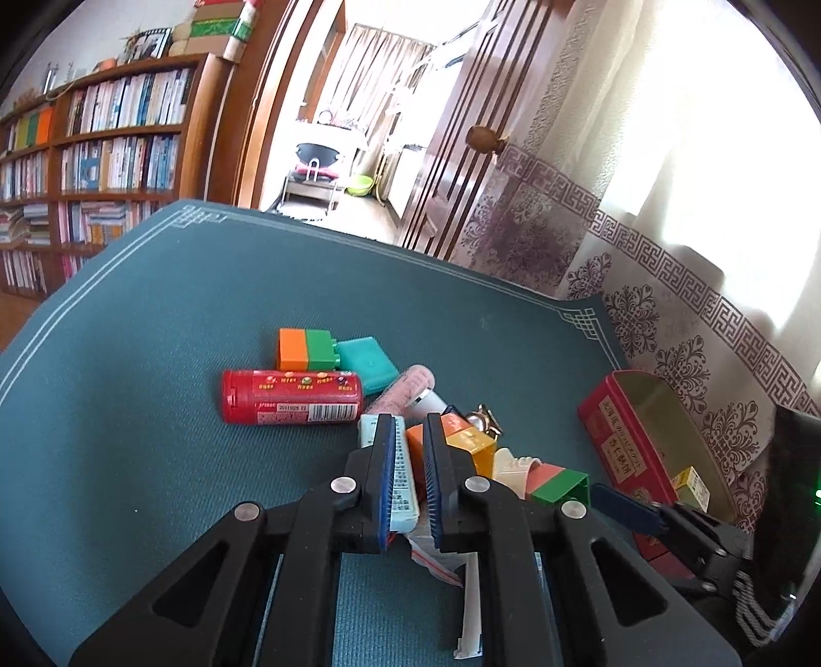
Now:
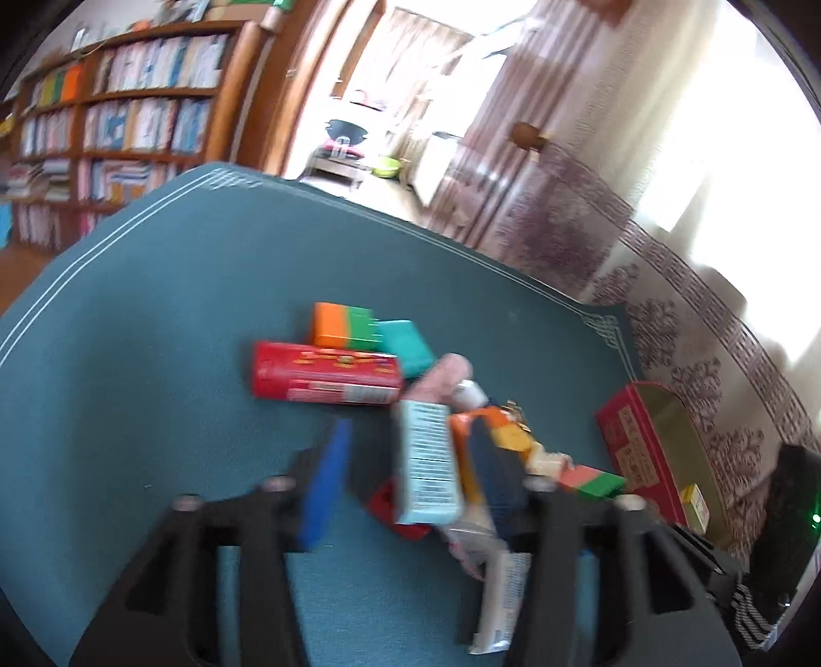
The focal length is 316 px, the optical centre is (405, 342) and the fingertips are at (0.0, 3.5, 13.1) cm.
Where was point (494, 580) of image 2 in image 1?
[472, 582]
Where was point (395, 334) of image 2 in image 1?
[358, 352]
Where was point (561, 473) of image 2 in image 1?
[527, 476]
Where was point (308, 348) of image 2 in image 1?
[272, 373]
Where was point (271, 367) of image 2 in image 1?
[239, 394]
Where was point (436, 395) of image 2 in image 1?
[397, 408]
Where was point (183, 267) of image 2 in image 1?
[158, 306]
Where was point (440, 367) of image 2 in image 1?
[403, 380]
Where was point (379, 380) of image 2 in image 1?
[340, 398]
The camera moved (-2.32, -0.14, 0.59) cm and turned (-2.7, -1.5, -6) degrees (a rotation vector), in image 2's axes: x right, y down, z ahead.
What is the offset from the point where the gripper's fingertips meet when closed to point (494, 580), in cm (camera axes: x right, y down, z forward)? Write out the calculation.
In image 1: (472, 582)
Lens distortion: too large to triangulate
Depth ≈ 13.7 cm
Right of the camera ≈ 5.1 cm
Down from the camera ≈ 13.5 cm
From the fingertips = (right, down, depth) - fingertips = (5.1, 13.5, 13.7) - (0.0, 3.5, 13.1) = (5.1, 10.0, 0.6) cm
Between the fingers? no
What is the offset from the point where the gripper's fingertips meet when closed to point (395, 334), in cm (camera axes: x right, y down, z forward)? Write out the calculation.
In image 1: (358, 352)
Lens distortion: small
With the camera's turn undone = (358, 352) rotated by (2.7, 1.5, 6) degrees = (366, 333)
Shift in x = 366 - 395 = -29 px
Pixels from centre = 366 - 405 = -39 px
Depth = (focal length × move right - pixels from centre × move ahead) / shift = (316 × (-2.32) - (-39) × 0.59) / (-29) = (-733.12 - (-23.01)) / (-29) = -710.11 / (-29) = 24.5 cm
Right of the camera = (x - centre x) × depth / focal length = (395 - 405) × 24.5 / 316 = -0.8 cm
Down from the camera = (y - centre y) × depth / focal length = (334 - 342) × 24.5 / 316 = -0.6 cm
From the fingertips = (right, down, depth) - fingertips = (-0.8, -0.6, 24.5) - (0.0, 3.5, 13.1) = (-0.8, -4.1, 11.4) cm
Between the fingers? no
